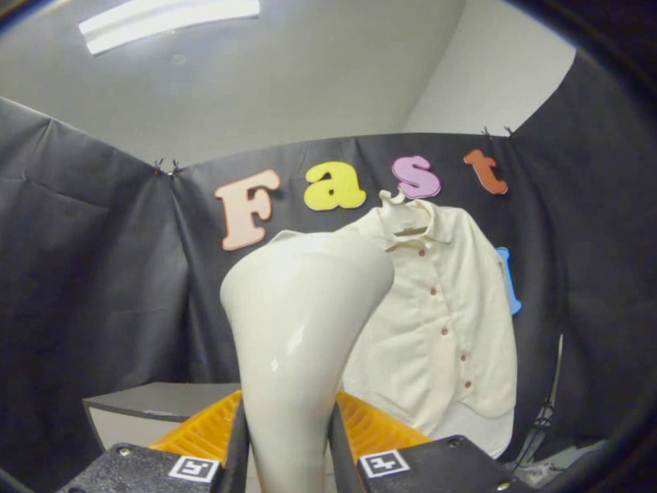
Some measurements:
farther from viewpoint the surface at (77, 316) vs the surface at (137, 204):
the surface at (137, 204)
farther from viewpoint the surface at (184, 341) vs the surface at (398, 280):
the surface at (184, 341)
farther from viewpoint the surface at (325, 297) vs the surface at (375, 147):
the surface at (375, 147)
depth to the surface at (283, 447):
0.084 metres
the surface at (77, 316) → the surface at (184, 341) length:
0.373 metres
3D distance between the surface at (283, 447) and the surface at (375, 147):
1.242 metres
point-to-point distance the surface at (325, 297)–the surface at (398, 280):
0.458 metres
